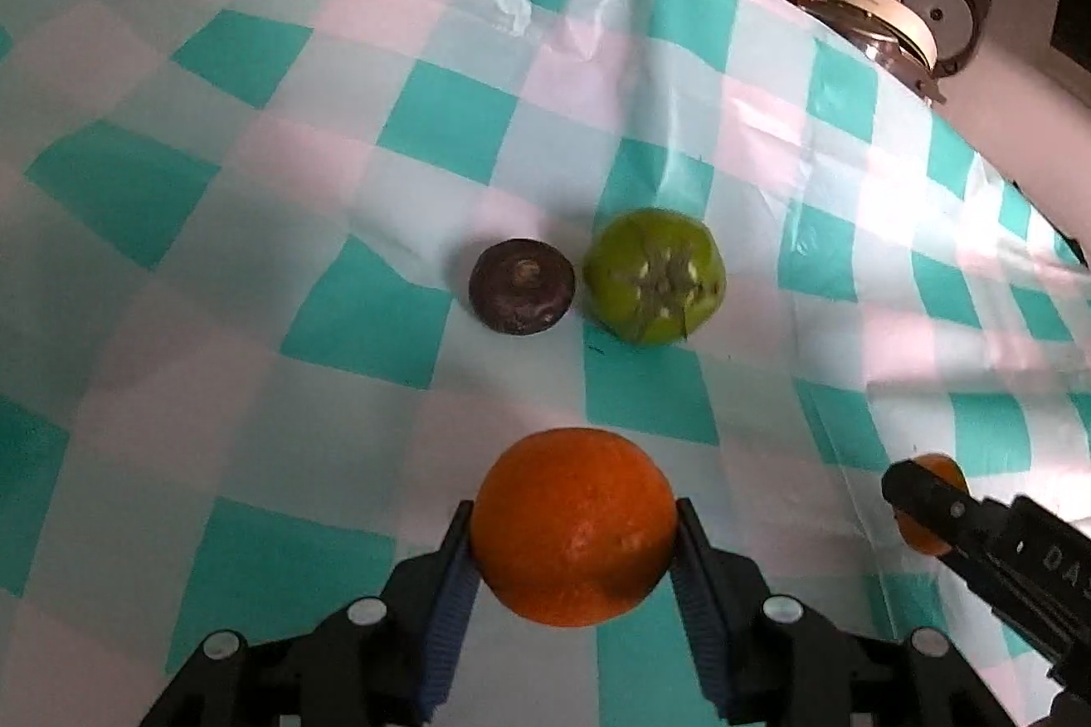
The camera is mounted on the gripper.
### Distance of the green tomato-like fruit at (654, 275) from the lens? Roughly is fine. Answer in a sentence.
In camera coordinates, the green tomato-like fruit at (654, 275) has a depth of 20 cm.

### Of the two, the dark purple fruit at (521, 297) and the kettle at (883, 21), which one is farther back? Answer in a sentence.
Of the dark purple fruit at (521, 297) and the kettle at (883, 21), the more remote from the camera is the kettle.

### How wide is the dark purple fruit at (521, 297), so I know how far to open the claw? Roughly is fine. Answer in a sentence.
Side to side, the width of the dark purple fruit at (521, 297) is about 4 cm.

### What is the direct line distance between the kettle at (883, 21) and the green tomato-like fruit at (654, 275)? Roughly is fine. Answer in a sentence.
From the kettle at (883, 21) to the green tomato-like fruit at (654, 275) it is 89 cm.

